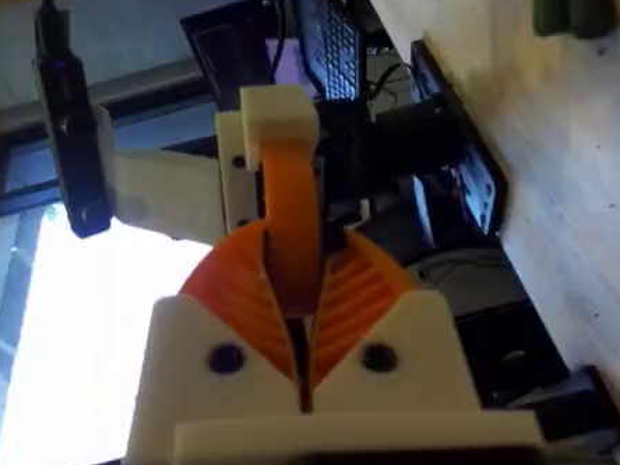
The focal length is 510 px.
Pixel (x=451, y=393) is how far from pixel (x=229, y=247) in cm?
=> 9.0 cm
Is pixel (x=229, y=247) nearer the camera than pixel (x=41, y=270), or is it the reverse?
=> pixel (x=229, y=247)
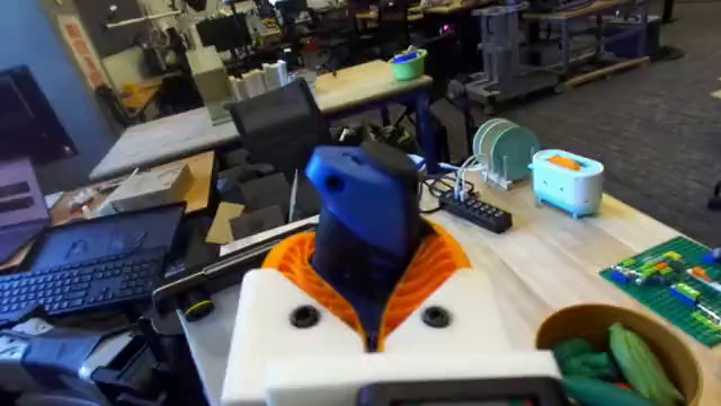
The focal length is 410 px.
Pixel (x=550, y=297) is how far from pixel (x=648, y=231) in cm?
=> 24.7 cm
Is pixel (x=701, y=45) nearer the camera than pixel (x=548, y=213), or is it the reverse?
=> pixel (x=548, y=213)
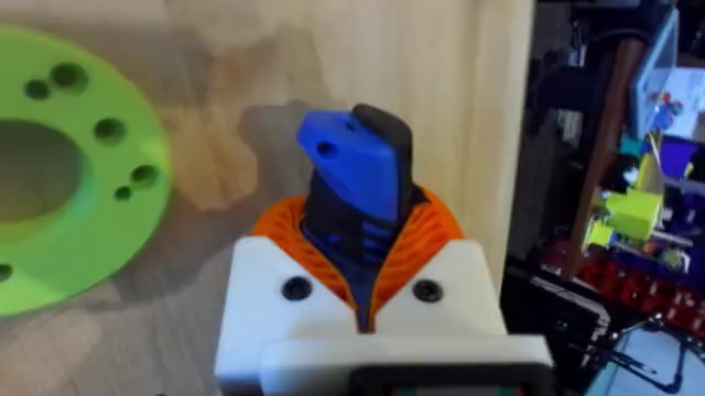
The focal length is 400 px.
Pixel (x=525, y=35) is how far from pixel (x=122, y=138) in cm?
=> 36.6 cm
Is pixel (x=350, y=85) nearer the camera than pixel (x=52, y=102), or is it the reverse?
=> pixel (x=52, y=102)
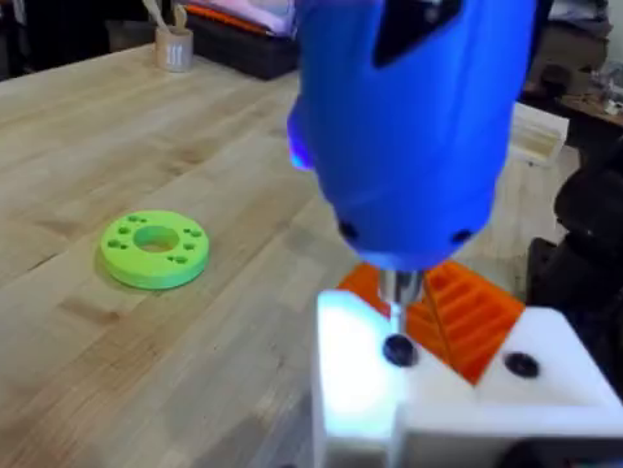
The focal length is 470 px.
Pixel (x=171, y=182) is how far from pixel (x=227, y=34) in cm?
=> 42.3 cm
Is pixel (x=545, y=419) nearer the camera than pixel (x=171, y=182), or is it the reverse?
=> pixel (x=545, y=419)
